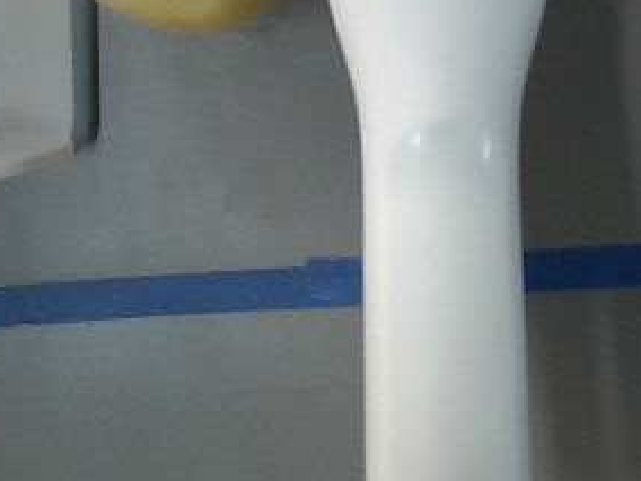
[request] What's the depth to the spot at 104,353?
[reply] Around 24.6 centimetres.
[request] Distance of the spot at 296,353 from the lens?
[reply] Around 24.3 centimetres.
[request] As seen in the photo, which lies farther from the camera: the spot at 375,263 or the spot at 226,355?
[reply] The spot at 226,355.
